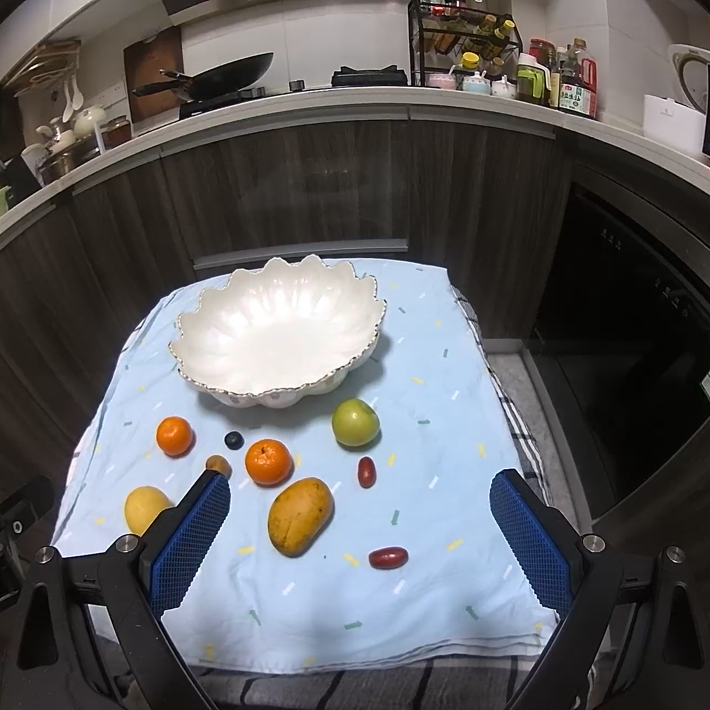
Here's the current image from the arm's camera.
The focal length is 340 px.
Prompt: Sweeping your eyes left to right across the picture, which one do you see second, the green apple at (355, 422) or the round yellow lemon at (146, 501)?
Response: the green apple

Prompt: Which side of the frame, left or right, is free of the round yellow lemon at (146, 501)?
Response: right

